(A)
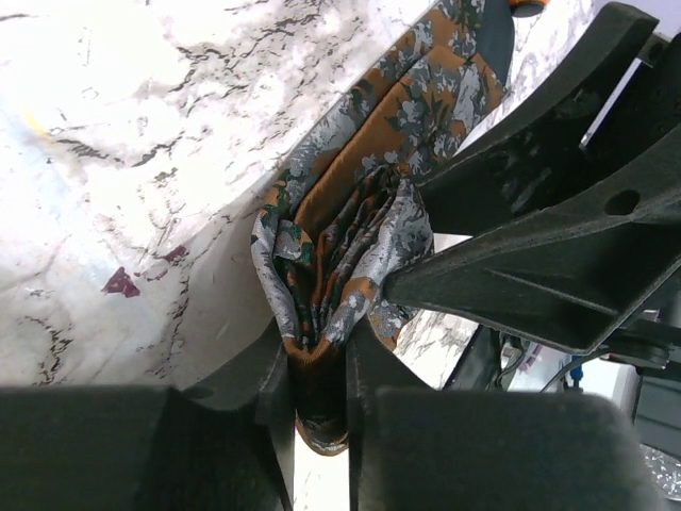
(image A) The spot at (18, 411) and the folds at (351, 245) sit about 0.120 m from each other.
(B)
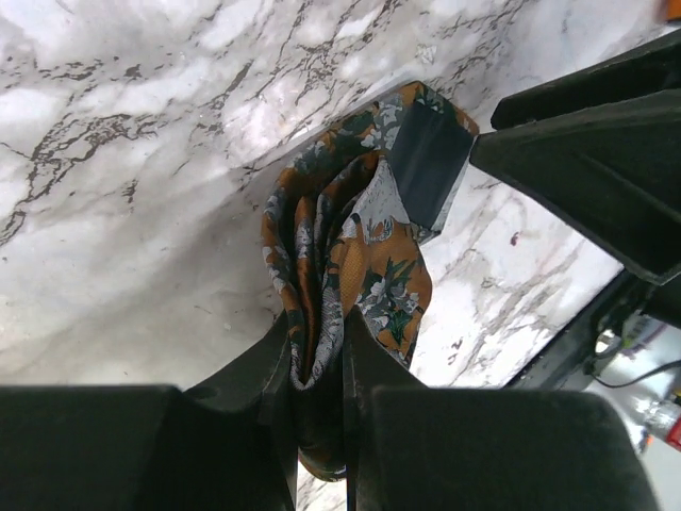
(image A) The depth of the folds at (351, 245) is 0.148 m.
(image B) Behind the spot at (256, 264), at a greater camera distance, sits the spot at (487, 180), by 0.062 m.
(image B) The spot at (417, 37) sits 0.172 m from the camera.
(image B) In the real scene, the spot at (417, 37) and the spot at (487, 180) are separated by 0.092 m, point to point.
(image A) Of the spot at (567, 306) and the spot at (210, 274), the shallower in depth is the spot at (210, 274).
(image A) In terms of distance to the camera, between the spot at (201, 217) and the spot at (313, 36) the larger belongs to the spot at (313, 36).
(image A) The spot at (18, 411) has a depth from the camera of 0.033 m.
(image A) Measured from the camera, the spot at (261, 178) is 0.140 m away.
